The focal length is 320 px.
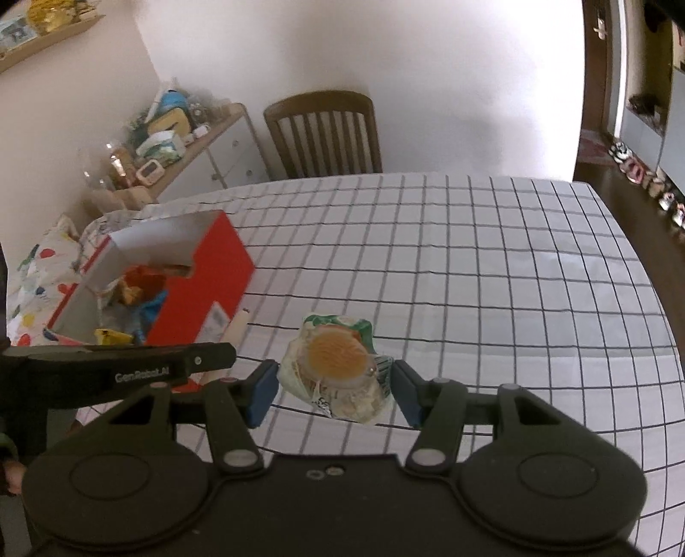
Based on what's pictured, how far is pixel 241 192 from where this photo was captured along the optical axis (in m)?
0.597

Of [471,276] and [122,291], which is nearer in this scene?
[471,276]

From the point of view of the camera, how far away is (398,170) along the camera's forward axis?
44.52 inches

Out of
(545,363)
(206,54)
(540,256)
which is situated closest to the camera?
(545,363)

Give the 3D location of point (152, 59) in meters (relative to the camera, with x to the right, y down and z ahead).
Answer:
(-0.746, -0.944, 0.867)

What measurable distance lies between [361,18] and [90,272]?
0.990 meters

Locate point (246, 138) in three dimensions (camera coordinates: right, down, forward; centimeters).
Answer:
(-33.6, -57.4, 105.9)

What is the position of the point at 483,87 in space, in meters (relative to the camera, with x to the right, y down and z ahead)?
(0.477, -0.666, 0.796)

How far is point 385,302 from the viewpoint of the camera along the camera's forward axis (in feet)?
1.136

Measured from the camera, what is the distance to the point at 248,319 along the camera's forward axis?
0.376m

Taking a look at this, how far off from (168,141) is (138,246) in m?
0.525

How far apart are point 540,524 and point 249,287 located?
411 mm

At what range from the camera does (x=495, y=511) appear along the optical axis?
1.51 inches

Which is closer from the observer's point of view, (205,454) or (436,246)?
(205,454)

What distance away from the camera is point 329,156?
1.103m

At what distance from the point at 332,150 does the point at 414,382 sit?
3.685 feet

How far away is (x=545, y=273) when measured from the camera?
315mm

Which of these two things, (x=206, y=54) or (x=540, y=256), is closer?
(x=540, y=256)

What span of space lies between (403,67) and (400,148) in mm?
311

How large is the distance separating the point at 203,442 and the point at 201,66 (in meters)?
1.242

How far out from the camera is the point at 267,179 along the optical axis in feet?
4.034

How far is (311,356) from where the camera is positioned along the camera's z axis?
0.440 ft

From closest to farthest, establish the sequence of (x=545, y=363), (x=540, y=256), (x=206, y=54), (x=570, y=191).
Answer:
(x=545, y=363)
(x=540, y=256)
(x=570, y=191)
(x=206, y=54)
